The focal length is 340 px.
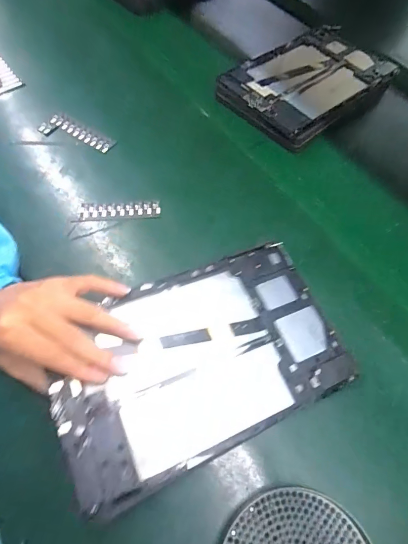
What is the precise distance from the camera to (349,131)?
481 mm

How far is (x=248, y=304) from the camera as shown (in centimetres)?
31.4

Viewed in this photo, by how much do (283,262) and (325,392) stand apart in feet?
0.408

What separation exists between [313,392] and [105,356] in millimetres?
173

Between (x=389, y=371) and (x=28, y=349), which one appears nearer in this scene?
(x=28, y=349)

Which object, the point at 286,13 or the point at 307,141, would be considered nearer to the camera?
the point at 307,141

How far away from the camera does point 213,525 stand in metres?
0.250

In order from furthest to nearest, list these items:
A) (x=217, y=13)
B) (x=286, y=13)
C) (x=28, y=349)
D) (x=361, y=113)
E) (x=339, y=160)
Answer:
(x=217, y=13)
(x=286, y=13)
(x=361, y=113)
(x=339, y=160)
(x=28, y=349)

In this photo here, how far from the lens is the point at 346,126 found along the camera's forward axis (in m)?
0.481

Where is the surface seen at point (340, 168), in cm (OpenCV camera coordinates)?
(17.4, -13.2, 43.2)

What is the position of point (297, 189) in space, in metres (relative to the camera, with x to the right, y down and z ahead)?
(0.126, -0.110, 0.455)

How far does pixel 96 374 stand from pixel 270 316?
0.510 feet

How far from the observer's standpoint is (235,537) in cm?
24.7

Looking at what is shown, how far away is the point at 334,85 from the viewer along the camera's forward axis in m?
0.480

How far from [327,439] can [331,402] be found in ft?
0.100

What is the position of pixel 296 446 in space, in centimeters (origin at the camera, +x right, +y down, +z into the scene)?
(7.6, 14.4, 28.1)

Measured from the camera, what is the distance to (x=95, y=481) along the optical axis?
0.795 feet

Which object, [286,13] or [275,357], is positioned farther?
[286,13]

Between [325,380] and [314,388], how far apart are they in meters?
0.012

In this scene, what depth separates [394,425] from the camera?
289mm

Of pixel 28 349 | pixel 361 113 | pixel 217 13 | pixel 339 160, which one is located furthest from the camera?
pixel 217 13

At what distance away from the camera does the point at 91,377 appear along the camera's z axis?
0.263 m

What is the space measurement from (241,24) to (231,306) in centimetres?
69.8
